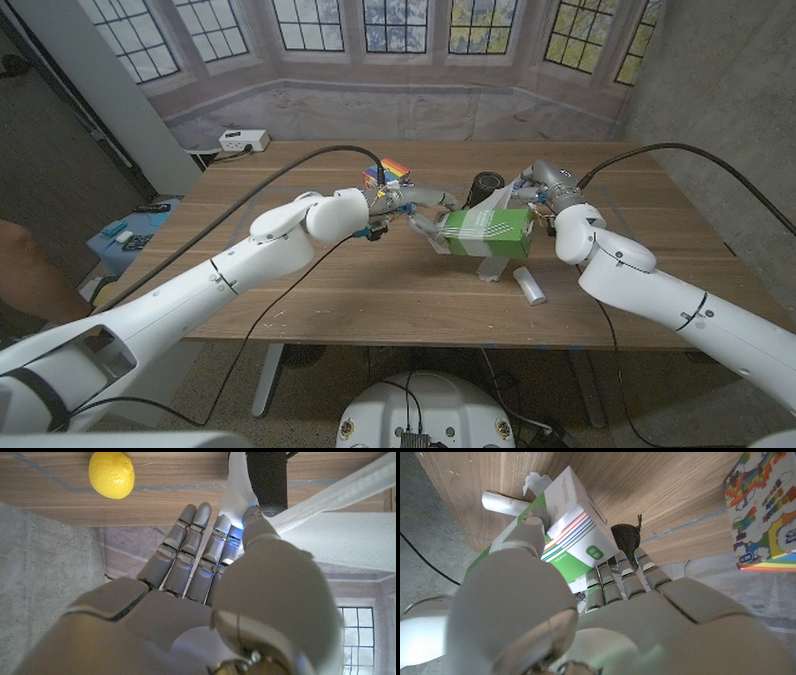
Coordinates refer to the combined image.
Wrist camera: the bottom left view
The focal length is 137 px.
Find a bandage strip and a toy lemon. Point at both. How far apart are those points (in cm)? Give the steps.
Bandage strip: at (238, 483), depth ≈ 11.9 cm
Toy lemon: at (111, 473), depth ≈ 18.6 cm
Offset across the image ≈ 16.1 cm
Depth offset = 18.6 - 11.9 = 6.7 cm
Distance = √(offset across the image² + depth offset²) = √(16.1² + 6.7²) = 17.4 cm
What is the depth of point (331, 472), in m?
0.253
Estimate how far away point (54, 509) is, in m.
0.386
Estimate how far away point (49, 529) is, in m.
0.450
